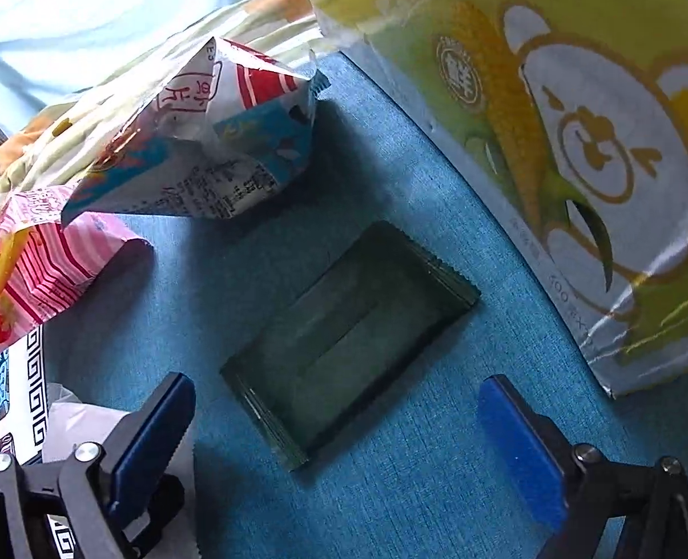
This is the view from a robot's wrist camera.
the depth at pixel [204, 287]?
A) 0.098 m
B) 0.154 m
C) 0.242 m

B)

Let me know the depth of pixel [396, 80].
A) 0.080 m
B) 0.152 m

B)

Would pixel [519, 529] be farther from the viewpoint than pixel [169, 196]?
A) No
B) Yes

A)

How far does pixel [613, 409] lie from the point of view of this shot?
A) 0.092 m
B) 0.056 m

A)

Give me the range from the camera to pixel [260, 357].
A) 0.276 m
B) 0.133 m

B)

